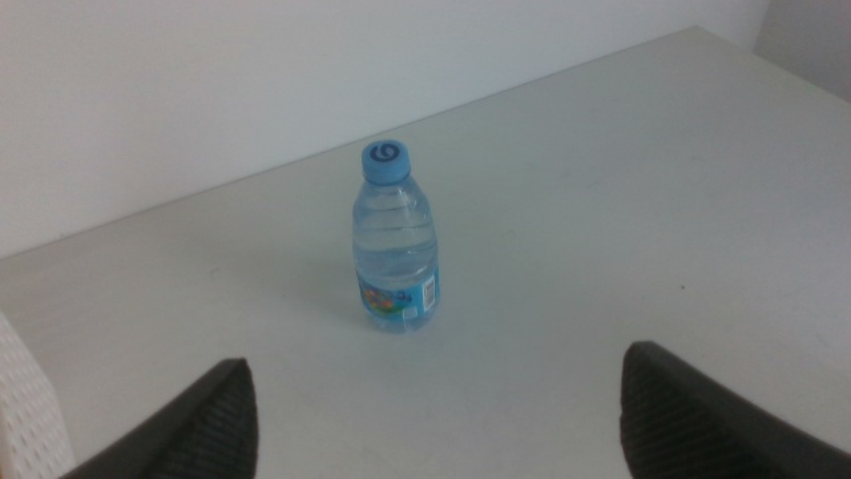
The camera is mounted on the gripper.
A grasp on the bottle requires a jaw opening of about 6 centimetres.
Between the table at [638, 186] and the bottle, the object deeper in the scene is the table.
